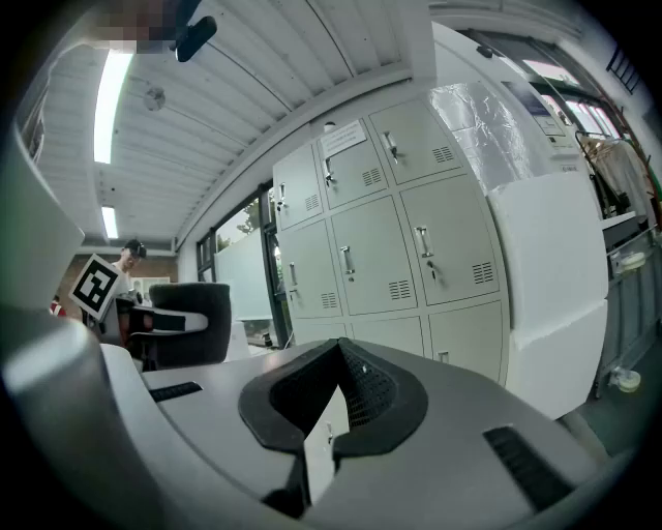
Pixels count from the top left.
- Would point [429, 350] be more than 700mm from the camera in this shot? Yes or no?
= no
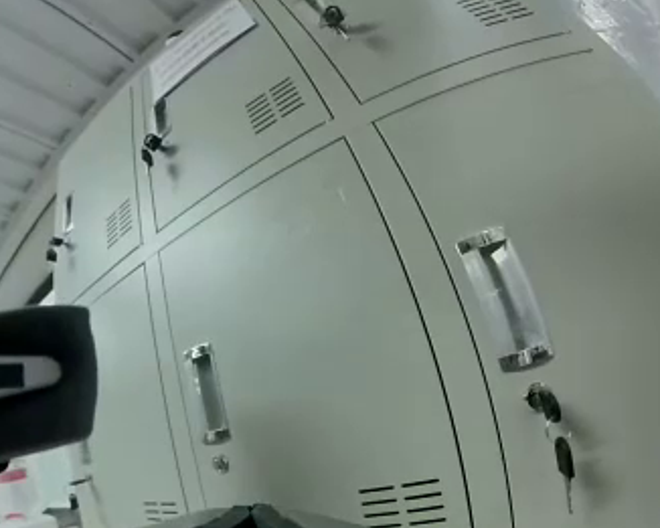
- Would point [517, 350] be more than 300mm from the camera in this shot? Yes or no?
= no
